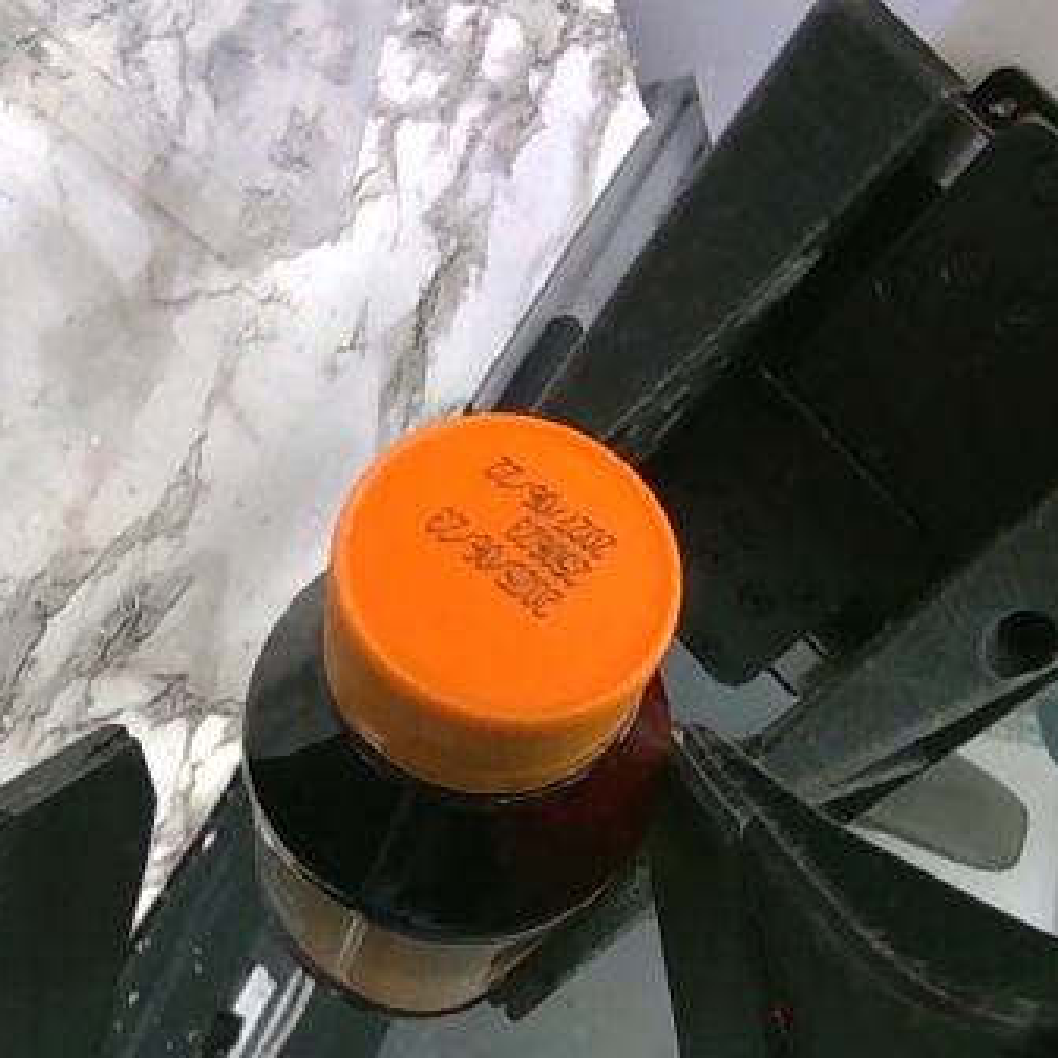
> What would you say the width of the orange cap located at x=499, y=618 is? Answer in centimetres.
Best guess: 2.8 cm.
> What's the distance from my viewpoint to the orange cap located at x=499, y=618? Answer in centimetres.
The orange cap located at x=499, y=618 sits about 9.5 cm away.
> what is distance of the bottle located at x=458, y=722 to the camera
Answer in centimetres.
Maybe 9.4 cm.
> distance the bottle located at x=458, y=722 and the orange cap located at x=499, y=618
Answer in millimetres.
Around 9 mm, point to point.
